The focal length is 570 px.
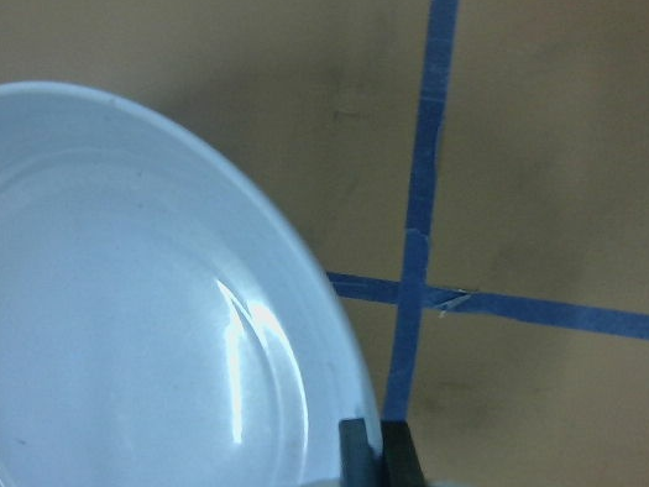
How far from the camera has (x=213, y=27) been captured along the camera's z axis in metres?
0.228

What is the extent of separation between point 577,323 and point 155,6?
0.209 metres

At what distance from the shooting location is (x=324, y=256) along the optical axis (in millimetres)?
239

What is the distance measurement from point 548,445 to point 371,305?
9.3cm

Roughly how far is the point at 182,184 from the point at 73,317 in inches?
2.59

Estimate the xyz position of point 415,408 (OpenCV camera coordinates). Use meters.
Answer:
(0.039, 0.071, 0.245)

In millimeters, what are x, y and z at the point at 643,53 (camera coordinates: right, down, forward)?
(109, -65, 193)

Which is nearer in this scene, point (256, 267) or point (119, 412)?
point (256, 267)

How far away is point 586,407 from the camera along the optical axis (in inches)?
8.93

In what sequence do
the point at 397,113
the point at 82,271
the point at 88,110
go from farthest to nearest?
1. the point at 397,113
2. the point at 82,271
3. the point at 88,110

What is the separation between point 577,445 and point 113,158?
20.9cm

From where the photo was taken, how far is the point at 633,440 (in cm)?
22.5

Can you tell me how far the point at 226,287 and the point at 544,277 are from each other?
0.398 ft

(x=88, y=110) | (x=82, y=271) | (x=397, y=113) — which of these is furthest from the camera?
(x=397, y=113)

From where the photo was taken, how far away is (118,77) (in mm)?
242

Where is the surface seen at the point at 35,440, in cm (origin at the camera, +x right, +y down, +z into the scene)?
(-10.7, 7.3, 21.2)

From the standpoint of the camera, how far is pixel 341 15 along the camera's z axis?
0.215 meters

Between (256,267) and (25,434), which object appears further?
(25,434)

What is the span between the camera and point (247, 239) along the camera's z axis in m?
0.178

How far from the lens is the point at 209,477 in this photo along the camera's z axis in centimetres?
19.5

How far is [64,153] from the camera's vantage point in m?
0.184

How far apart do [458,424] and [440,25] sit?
161 mm

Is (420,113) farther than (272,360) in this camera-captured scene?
Yes
